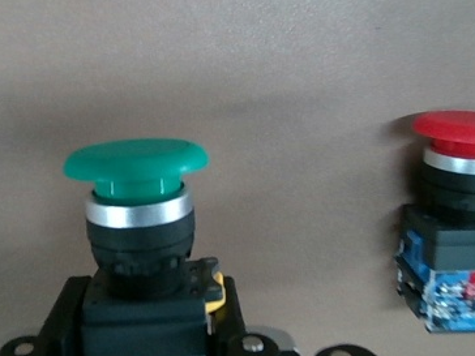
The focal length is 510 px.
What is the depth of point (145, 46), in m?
0.19
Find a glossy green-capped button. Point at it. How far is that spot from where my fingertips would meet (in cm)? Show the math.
Where the fingertips would meet: at (149, 303), depth ≈ 16.4 cm
Glossy green-capped button: at (132, 170), depth ≈ 12.6 cm
Ahead = object depth - fingertip depth = 12.6 - 16.4 = -3.8 cm
Right of the fingertips ≈ -0.2 cm
Down from the fingertips ≈ -4.7 cm
Distance = √(ahead² + right² + down²) = √((-3.8)² + (-0.2)² + (-4.7)²) = 6.0 cm
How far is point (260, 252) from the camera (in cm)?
20.4
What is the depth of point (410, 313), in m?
0.21
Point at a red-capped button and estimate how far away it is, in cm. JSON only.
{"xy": [459, 133], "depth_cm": 17.1}
